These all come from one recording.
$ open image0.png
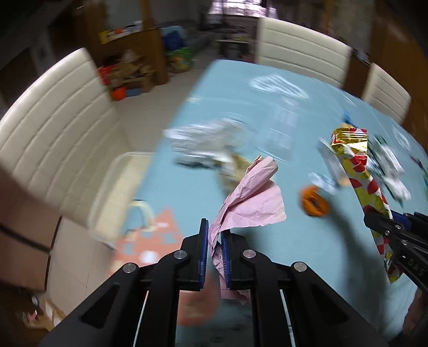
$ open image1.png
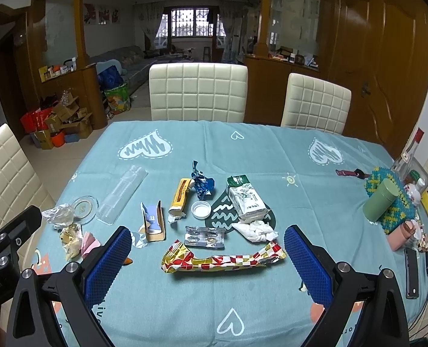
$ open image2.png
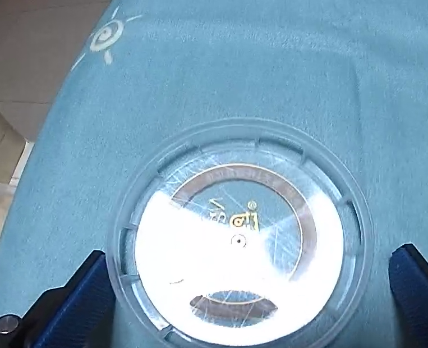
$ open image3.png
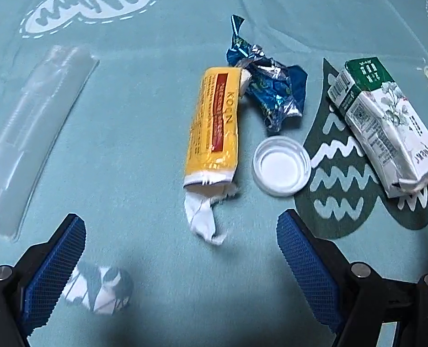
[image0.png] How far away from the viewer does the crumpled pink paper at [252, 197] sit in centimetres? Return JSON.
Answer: {"estimate_cm": 10.3}
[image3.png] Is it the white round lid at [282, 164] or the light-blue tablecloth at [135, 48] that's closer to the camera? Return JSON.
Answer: {"estimate": "white round lid"}
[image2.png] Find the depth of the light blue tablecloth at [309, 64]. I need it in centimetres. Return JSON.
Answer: {"estimate_cm": 15.0}
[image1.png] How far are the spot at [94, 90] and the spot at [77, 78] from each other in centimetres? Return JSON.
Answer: {"estimate_cm": 29.2}
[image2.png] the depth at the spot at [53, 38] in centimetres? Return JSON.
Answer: {"estimate_cm": 135.6}
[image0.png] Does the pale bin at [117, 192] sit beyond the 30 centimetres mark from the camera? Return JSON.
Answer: {"estimate": true}
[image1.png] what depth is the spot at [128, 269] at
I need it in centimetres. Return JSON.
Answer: {"estimate_cm": 27.4}
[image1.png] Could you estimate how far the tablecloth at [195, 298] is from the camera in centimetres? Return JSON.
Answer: {"estimate_cm": 25.2}
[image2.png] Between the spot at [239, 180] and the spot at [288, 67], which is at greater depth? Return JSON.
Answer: {"estimate": "spot at [288, 67]"}
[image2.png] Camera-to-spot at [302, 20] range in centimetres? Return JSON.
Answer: {"estimate_cm": 16.3}
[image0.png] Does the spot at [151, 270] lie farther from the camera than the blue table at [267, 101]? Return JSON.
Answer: {"estimate": false}
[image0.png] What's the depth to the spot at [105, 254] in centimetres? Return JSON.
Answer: {"estimate_cm": 82.8}
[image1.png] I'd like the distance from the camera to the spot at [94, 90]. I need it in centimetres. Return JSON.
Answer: {"estimate_cm": 177.1}
